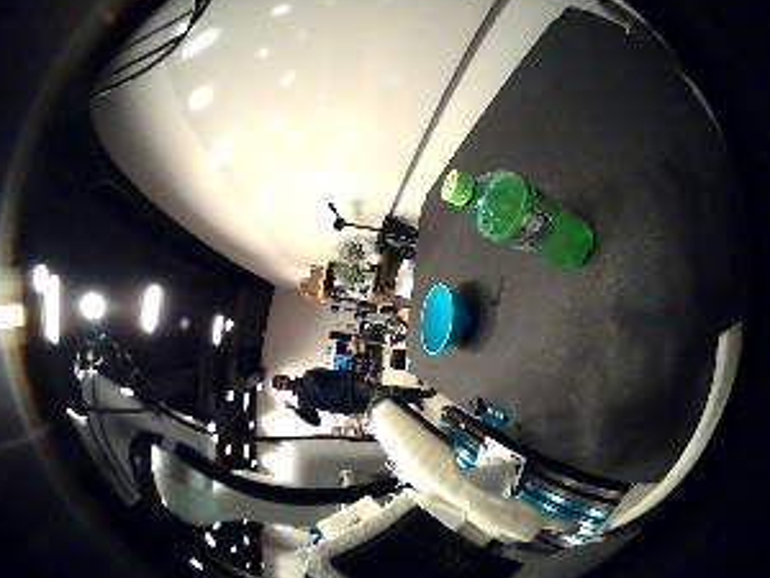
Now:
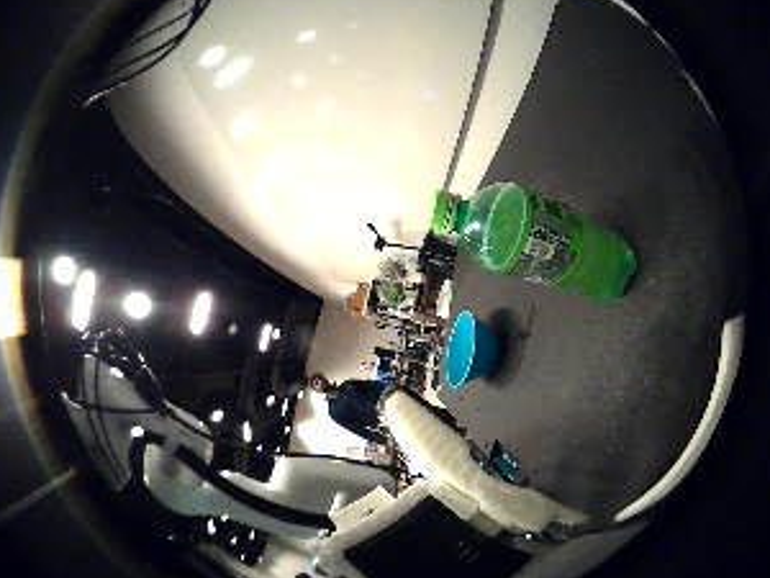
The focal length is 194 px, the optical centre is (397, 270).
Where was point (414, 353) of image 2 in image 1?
[370, 334]
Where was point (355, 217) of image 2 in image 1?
[315, 197]
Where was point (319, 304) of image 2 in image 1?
[270, 290]
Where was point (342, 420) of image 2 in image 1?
[309, 407]
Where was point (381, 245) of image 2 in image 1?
[340, 225]
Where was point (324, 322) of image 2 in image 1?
[277, 309]
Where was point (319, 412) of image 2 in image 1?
[280, 404]
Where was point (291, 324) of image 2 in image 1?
[242, 314]
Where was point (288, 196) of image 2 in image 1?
[243, 173]
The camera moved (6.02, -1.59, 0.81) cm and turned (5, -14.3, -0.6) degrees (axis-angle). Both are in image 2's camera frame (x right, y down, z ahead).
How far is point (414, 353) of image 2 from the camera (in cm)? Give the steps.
Same point in image 1: (370, 334)
Lens distortion: small
With the camera's turn undone = (370, 334) rotated by (-5, 14.3, 0.6) degrees = (418, 353)
Disparity in x = 418 - 414 = 4 px, too small to triangulate
Depth by eye: about 468.6 cm
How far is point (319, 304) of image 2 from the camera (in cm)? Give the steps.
Same point in image 1: (270, 290)
Lens distortion: too large to triangulate
Depth by eye: about 604.6 cm
